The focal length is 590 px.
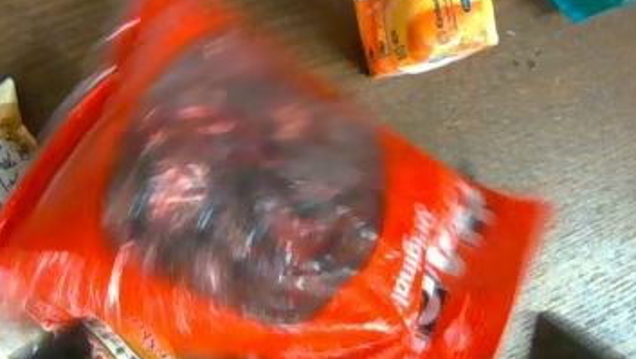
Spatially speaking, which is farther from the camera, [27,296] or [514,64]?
[514,64]

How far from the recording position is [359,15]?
0.214 metres

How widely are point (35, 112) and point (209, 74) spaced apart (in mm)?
72

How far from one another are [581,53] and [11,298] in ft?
0.735

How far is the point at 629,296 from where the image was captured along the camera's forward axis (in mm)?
246

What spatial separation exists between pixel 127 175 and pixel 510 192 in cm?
14.9

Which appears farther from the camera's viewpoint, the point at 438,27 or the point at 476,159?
the point at 476,159

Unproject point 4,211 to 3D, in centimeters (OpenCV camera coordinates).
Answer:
(-8.4, 0.9, 15.6)

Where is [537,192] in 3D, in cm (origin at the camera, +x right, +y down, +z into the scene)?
(8.8, 0.5, 23.6)

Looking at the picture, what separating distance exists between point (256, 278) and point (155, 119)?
50 mm

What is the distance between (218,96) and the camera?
16.3 cm

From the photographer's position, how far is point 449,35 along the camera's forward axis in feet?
0.566

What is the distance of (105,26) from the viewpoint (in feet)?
0.653

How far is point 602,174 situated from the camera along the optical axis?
9.54 inches

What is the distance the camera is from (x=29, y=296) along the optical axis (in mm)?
156

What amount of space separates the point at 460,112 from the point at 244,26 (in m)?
0.090

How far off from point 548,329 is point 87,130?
12.6cm

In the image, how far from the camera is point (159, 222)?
154mm

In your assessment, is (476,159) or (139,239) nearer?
(139,239)

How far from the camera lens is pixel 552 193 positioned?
0.237 meters

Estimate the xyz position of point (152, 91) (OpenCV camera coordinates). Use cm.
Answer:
(-4.6, -2.4, 16.0)
